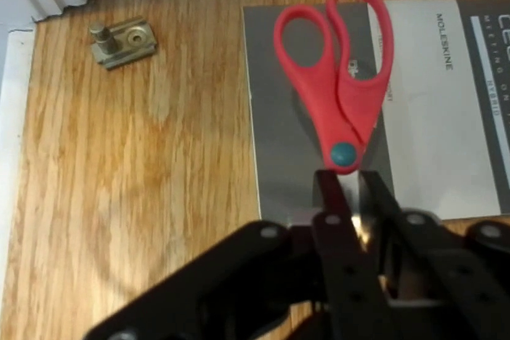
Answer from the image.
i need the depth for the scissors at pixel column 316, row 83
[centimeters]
18.5 centimeters
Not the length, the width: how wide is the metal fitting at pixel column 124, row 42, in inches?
1.4 inches
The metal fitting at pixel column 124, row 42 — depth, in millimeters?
254 millimeters
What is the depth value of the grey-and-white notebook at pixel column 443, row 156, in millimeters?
246 millimeters
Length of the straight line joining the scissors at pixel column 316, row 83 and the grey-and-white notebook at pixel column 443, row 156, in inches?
4.0 inches
